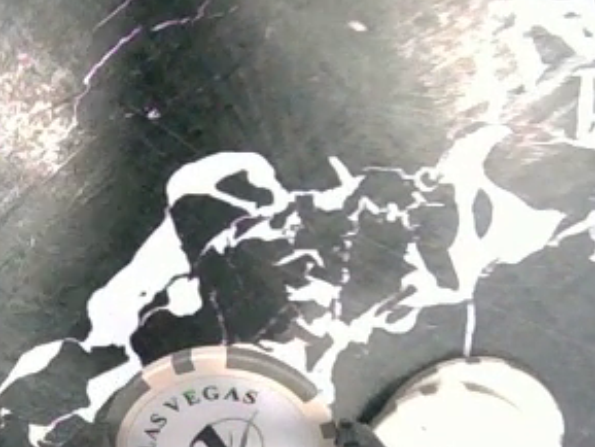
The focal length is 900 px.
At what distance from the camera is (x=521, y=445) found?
0.624ft

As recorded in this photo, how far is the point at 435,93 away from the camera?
0.17m

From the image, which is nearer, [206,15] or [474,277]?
[206,15]

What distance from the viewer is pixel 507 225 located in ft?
0.58

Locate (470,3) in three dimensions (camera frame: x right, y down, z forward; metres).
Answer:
(0.029, -0.037, 0.161)

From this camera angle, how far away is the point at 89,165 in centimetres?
16.4

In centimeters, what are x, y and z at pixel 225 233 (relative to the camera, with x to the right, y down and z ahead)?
(-1.4, 0.2, 17.1)

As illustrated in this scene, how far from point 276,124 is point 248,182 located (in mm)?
12

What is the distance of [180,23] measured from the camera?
157 millimetres

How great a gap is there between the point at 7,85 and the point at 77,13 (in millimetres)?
18

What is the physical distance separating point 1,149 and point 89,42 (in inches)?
1.00

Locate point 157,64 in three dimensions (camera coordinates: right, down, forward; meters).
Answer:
(-0.025, -0.027, 0.159)

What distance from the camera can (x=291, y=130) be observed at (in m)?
0.17

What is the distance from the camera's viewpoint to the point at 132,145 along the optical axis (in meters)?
0.16

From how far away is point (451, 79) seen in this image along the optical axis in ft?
0.54

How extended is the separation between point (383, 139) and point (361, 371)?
4.8 centimetres

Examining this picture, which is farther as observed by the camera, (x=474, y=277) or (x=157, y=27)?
(x=474, y=277)

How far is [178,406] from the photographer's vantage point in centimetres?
15.5

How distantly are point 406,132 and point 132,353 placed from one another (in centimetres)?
6.8
